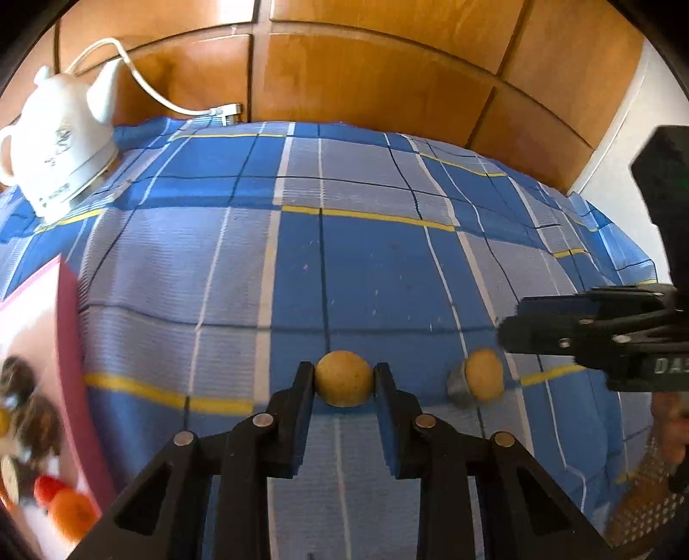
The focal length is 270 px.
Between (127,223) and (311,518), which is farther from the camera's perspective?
(127,223)

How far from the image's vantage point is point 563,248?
27.2 cm

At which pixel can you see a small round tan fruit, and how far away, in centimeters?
[343, 384], 10.9 centimeters

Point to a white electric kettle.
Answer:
(60, 142)

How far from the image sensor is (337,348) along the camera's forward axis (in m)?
0.153

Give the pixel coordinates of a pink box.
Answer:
[65, 358]

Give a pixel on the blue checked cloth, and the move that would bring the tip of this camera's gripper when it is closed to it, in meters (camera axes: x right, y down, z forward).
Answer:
(345,267), offset (0.002, -0.058, 0.057)

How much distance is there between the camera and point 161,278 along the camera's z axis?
0.150 m

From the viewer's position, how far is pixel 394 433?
0.246ft

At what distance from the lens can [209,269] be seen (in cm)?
16.3

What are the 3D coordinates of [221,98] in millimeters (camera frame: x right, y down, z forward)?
(-181, -303, 280)

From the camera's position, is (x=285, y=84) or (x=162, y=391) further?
(x=285, y=84)

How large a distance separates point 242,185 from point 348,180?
0.339 feet

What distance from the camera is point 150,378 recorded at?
11.1cm

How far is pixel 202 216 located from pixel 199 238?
0.084ft

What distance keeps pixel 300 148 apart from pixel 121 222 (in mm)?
210

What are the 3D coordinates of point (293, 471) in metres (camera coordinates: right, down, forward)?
(-0.014, 0.050, 0.066)

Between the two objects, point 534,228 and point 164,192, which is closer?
point 164,192

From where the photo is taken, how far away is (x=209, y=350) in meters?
0.135

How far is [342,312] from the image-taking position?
0.548ft

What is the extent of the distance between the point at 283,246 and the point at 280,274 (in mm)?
25
